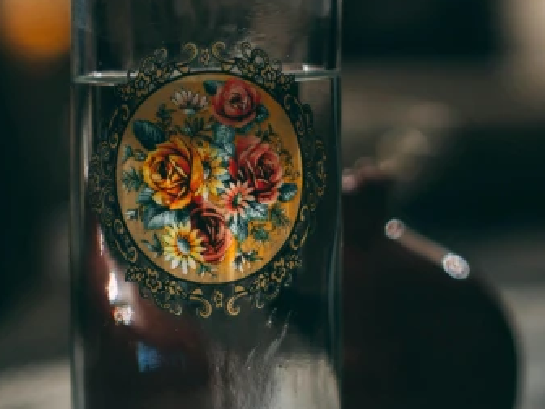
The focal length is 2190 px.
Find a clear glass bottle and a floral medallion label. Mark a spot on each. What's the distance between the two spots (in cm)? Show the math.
Clear glass bottle: pixel (210, 176), depth ≈ 48.9 cm
Floral medallion label: pixel (210, 177), depth ≈ 48.9 cm
Offset in the image plane ≈ 0.0 cm
Depth offset = 48.9 − 48.9 = 0.0 cm
Total distance = √(offset in the image plane² + depth offset²) = √(0.0² + 0.0²) = 0.0 cm
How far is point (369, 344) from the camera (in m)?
0.558
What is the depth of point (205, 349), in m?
0.490
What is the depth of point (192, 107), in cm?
48.9
